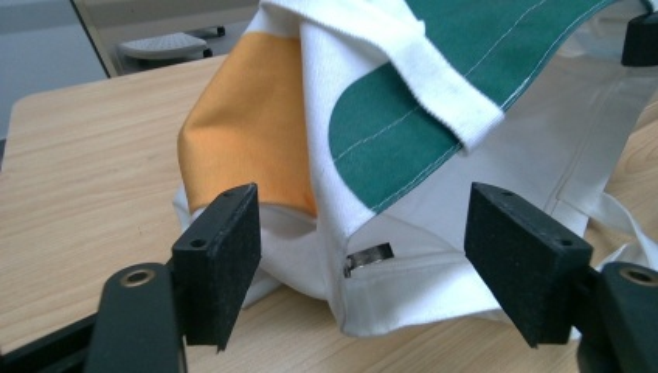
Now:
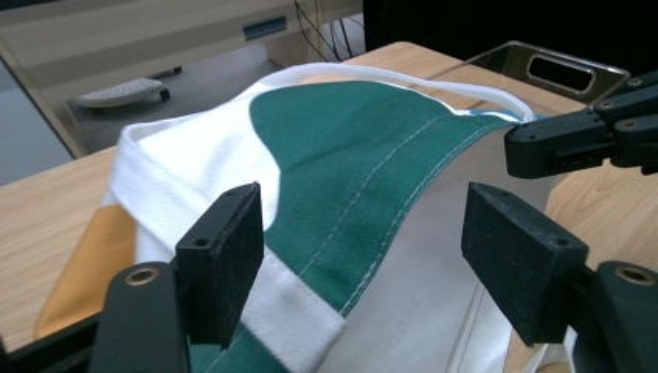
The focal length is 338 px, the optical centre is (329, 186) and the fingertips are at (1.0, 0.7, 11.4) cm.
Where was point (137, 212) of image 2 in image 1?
[308, 12]
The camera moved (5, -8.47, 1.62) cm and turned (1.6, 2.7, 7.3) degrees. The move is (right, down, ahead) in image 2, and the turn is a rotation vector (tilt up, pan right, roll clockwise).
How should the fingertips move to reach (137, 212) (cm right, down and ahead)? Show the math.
Same point in image 1: (308, 12)
Lens distortion: small
Corrected for the turn = (308, 12) rotated by (-1.6, -2.7, -7.3) degrees = (271, 28)
Disparity in y = 28 − 212 = -184 px
Pixels from centre = 28 − 186 = -158 px
Depth = (focal length × move down − pixels from centre × move ahead) / disparity = (338 × (-8.47) − (-158) × 1.62) / (-184) = (-2862.86 − (-255.96)) / (-184) = -2606.9 / (-184) = 14.2 cm
Right of the camera = (x − centre x) × depth / focal length = (137 − 329) × 14.2 / 338 = -8.1 cm
Down from the camera = (y − centre y) × depth / focal length = (212 − 186) × 14.2 / 338 = 1.1 cm
From the fingertips = (right, down, depth) − fingertips = (-8.1, 1.1, 14.2) − (1.0, 0.7, 11.4) = (-9.1, 0.4, 2.8) cm
Would the fingertips close on that exact spot? no
